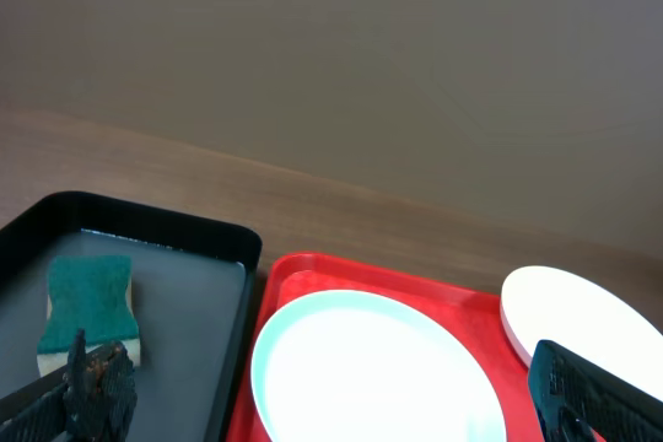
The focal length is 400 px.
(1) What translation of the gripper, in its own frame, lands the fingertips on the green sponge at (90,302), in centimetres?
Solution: 16.0 to the left; 9.1 down; 14.0 forward
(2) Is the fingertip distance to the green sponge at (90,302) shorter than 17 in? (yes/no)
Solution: yes
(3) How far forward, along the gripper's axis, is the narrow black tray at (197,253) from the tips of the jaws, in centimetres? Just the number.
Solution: 25.3
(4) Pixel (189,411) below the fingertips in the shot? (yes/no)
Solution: yes
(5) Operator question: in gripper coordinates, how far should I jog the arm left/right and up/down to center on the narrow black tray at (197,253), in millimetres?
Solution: 127 to the left; 120 down
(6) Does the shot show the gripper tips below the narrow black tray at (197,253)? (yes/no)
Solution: yes
